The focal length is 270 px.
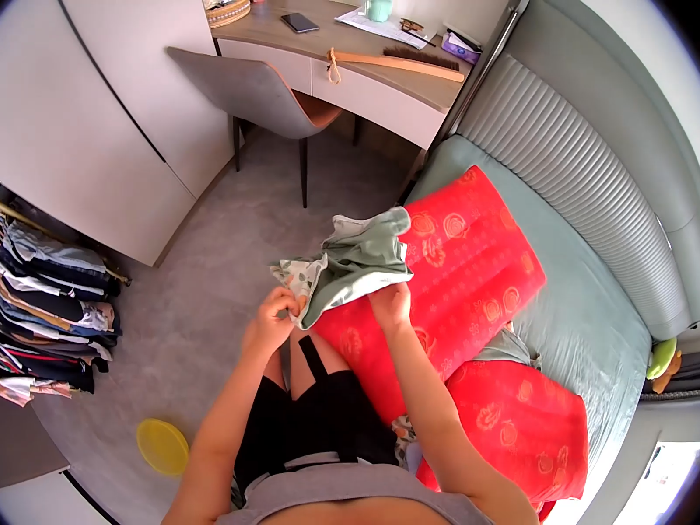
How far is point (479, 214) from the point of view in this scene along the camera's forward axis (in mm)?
641

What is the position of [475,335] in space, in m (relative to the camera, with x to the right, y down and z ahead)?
(0.285, 0.162, 0.546)

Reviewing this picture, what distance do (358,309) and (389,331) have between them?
0.10m

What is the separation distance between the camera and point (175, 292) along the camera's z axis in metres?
1.02

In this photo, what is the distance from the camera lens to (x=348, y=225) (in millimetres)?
682

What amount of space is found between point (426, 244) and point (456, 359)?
274mm

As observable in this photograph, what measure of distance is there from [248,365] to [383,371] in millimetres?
291

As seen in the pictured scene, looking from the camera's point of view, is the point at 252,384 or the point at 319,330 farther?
the point at 319,330

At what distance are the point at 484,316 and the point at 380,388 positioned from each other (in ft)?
0.96

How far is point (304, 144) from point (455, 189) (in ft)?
1.81

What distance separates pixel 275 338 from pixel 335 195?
0.99 metres

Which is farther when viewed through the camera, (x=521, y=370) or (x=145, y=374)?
(x=145, y=374)

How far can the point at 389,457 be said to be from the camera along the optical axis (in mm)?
462

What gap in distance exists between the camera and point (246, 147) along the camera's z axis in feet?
4.05

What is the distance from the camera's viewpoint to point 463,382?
1.747 feet

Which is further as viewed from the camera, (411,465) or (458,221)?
(458,221)

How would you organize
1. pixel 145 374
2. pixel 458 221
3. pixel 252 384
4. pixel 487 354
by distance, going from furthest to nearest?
pixel 145 374 → pixel 458 221 → pixel 487 354 → pixel 252 384

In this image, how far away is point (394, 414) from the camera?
559mm

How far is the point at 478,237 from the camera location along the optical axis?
2.080 ft

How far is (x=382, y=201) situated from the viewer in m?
1.33

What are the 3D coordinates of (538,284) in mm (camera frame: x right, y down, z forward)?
(541, 61, 632)

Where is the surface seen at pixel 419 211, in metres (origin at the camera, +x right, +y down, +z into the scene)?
(0.170, -0.125, 0.639)

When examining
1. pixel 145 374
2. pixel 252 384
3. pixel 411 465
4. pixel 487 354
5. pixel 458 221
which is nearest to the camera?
pixel 252 384
